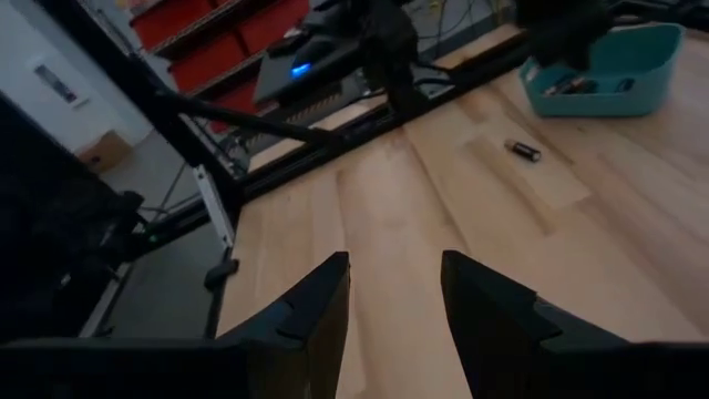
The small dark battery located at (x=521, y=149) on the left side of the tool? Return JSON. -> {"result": false}
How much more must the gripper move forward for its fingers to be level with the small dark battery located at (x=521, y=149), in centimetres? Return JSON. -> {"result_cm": 33}
